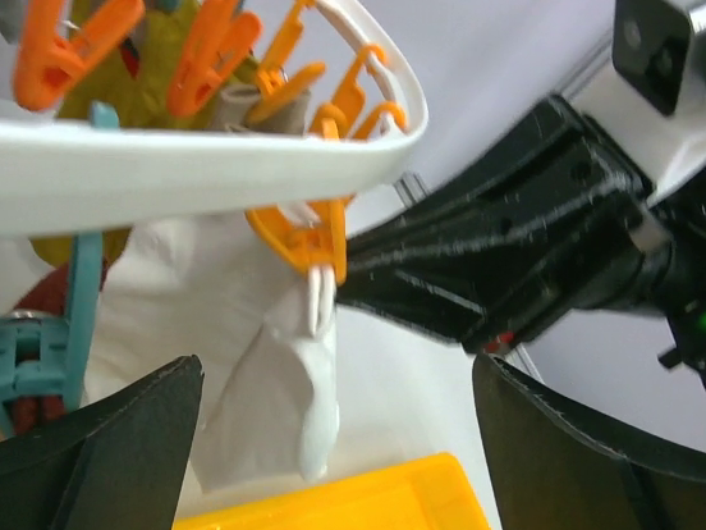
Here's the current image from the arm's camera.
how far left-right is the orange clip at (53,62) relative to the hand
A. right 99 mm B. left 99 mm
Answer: B
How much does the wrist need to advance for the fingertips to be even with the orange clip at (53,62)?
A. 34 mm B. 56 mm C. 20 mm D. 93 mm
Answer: D
